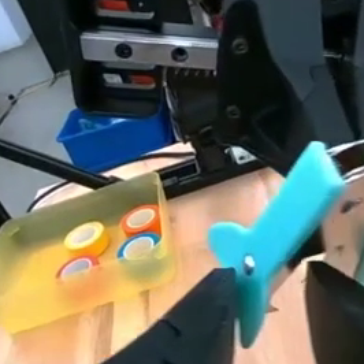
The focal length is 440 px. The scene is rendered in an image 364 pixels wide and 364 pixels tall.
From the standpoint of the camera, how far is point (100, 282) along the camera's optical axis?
557 mm

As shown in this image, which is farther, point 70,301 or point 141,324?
point 70,301

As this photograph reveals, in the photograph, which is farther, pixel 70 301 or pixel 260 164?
pixel 260 164

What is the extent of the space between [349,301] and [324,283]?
10 millimetres

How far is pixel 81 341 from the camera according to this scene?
1.762 feet

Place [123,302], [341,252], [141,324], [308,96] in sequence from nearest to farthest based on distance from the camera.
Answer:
[341,252]
[308,96]
[141,324]
[123,302]

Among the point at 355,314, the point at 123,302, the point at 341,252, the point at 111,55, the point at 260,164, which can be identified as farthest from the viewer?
the point at 260,164

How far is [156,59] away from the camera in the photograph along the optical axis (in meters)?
0.170

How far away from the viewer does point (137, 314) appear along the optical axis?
0.543m

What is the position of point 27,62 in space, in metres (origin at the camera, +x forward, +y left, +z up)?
(5.318, 1.737, 1.360)

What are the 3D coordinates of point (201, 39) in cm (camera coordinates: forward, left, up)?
(16.8, -0.8, 5.3)

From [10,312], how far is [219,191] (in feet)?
1.123

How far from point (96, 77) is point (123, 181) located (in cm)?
51.4

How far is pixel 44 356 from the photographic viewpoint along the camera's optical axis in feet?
1.770

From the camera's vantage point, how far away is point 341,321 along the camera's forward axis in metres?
0.077

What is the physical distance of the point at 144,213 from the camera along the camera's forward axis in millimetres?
672

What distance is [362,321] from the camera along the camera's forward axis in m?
0.070

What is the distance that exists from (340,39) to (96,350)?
46.1cm

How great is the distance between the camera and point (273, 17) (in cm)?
13.9

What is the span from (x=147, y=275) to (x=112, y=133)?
5.929ft

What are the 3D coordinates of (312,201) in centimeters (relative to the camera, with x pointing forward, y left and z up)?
(8.1, -2.4, -0.4)

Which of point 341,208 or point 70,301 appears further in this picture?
point 70,301

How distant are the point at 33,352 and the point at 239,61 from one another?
0.511m
